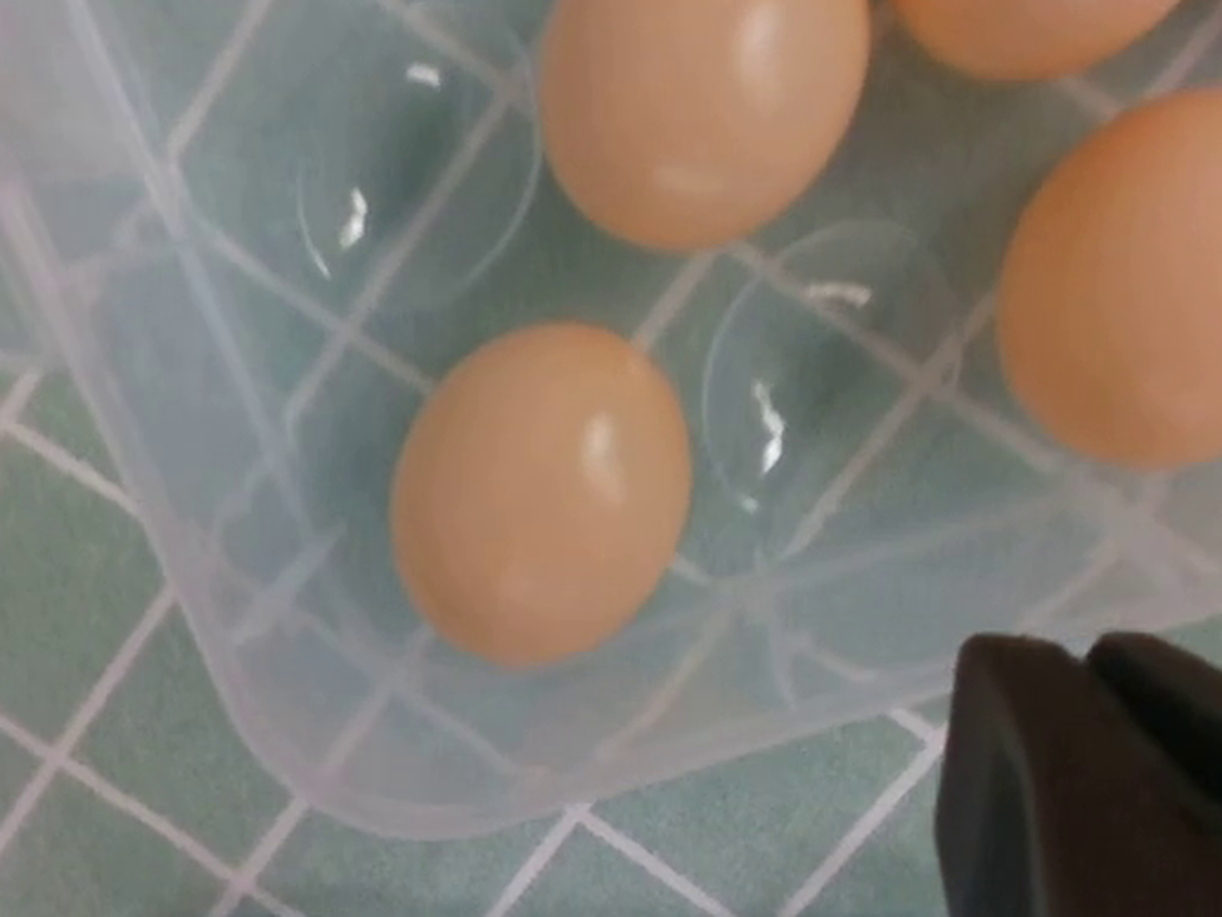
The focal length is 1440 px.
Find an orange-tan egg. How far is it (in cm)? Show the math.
Pixel: (1142, 276)
Edge pixels: (1139, 107), (1139, 465)
Size in pixels = 465 - 107 = 358 px
True size ≈ 4.7 cm
Distance = focal length × true size / size in pixels = 1440 × 4.7 / 358 = 18.9 cm
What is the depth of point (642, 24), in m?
0.181
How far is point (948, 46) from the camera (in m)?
0.188
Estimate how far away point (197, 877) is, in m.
0.263
